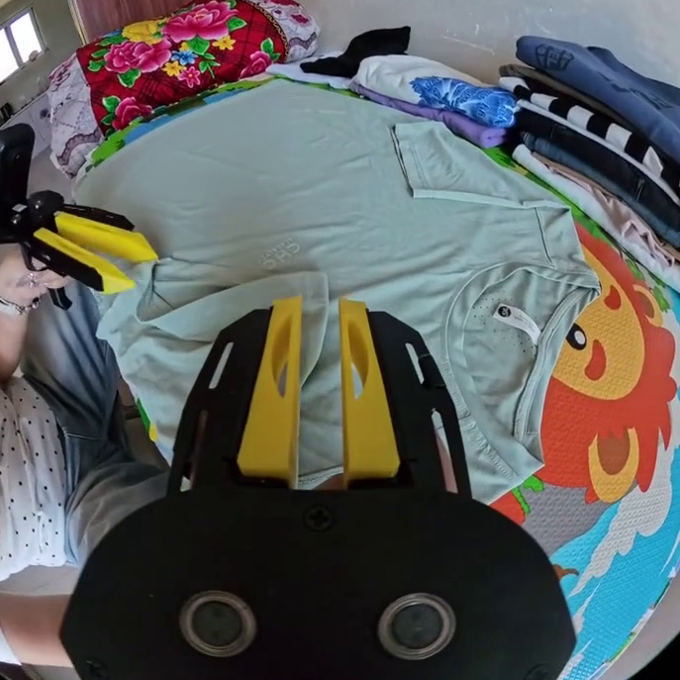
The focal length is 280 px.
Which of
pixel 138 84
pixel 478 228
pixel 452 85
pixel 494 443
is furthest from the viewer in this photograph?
pixel 138 84

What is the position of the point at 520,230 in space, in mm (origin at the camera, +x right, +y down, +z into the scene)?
(283, -159, 360)

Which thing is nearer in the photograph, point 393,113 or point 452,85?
point 452,85

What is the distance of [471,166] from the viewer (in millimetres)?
427

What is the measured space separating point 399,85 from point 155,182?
616mm

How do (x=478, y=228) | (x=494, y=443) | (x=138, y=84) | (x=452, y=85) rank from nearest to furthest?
(x=494, y=443)
(x=478, y=228)
(x=452, y=85)
(x=138, y=84)

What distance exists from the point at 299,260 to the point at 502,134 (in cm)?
59.6

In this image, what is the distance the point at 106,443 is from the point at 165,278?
57.8 centimetres

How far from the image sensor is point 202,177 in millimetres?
429

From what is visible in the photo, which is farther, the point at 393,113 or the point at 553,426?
the point at 393,113

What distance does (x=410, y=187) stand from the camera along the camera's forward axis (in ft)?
1.30

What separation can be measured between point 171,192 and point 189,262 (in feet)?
0.72

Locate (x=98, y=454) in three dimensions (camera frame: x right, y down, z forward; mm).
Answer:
(-581, 308, 500)

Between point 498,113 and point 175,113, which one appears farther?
point 175,113

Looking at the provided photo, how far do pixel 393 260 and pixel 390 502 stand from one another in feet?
1.02

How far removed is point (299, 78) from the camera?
2.287 ft

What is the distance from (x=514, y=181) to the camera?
1.339ft

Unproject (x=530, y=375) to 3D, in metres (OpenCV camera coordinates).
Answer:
(0.198, 0.042, 0.255)

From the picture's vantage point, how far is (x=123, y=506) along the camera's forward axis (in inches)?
15.21

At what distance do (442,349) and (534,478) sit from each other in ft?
0.53

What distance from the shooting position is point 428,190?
15.01 inches

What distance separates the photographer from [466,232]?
1.163 ft

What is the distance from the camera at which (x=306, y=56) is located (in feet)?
2.76
